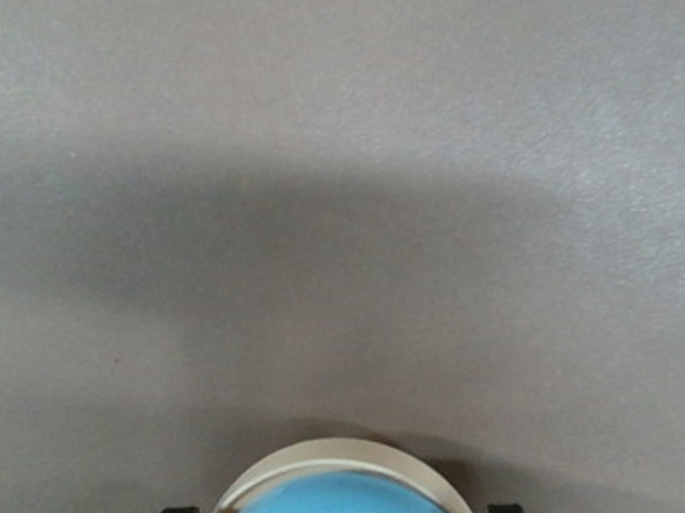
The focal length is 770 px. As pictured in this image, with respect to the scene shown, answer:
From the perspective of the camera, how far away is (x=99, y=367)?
0.182m

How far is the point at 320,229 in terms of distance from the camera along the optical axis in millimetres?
173

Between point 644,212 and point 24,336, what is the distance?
0.476 ft

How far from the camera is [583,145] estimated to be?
16.3 cm

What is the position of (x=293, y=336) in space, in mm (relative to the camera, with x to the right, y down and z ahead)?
(-11, 18, 175)

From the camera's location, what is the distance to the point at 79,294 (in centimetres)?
18.2

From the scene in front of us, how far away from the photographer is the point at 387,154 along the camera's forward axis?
0.170 meters

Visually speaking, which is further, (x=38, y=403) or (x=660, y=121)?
(x=38, y=403)

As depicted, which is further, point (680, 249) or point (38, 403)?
point (38, 403)

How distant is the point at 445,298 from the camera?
170mm

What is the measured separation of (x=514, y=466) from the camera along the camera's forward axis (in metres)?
0.170

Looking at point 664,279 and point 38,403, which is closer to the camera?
point 664,279

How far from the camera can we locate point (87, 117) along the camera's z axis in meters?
0.179

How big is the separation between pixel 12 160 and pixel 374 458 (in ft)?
0.354

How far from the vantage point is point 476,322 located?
0.169 meters

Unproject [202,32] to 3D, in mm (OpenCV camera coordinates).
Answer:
(-31, -50, 174)

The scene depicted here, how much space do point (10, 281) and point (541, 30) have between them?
0.441 ft

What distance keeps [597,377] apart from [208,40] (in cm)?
11.5

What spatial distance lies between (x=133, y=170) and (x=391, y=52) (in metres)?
0.065

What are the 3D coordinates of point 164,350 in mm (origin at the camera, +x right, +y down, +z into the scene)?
(-41, 22, 180)

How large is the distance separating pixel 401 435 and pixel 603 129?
0.081 metres
